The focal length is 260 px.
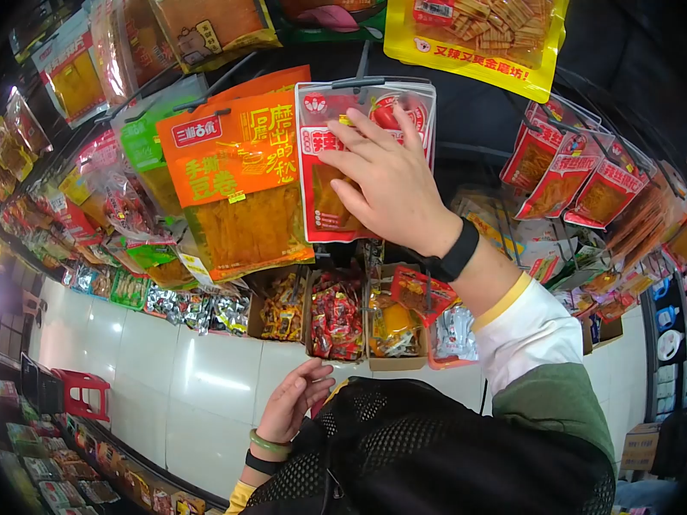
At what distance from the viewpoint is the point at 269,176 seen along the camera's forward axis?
308 millimetres

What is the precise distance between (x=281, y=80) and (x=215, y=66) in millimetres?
131

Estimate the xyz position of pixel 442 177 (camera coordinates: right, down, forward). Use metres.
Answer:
(0.262, -0.211, 0.642)

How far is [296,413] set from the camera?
0.364 metres

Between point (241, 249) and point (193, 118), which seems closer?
point (193, 118)

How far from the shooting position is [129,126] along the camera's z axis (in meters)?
0.249

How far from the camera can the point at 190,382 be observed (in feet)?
13.064

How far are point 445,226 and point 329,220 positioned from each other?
6.97 inches

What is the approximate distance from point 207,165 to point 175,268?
522 mm

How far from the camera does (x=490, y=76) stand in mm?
181

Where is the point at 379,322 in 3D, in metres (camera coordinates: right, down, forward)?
(0.159, 0.283, 1.124)

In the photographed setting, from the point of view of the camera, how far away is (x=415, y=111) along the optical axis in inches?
9.67

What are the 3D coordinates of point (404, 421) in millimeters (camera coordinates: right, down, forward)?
(63, 169, 228)

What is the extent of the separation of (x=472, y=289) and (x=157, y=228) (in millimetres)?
547

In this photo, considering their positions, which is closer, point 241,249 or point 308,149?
point 308,149

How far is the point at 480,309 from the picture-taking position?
0.822 feet

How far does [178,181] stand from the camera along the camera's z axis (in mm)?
269

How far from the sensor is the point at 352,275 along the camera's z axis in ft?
3.692

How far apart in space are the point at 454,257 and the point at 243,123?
26.8 cm

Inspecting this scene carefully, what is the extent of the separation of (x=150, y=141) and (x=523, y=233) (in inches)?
29.54
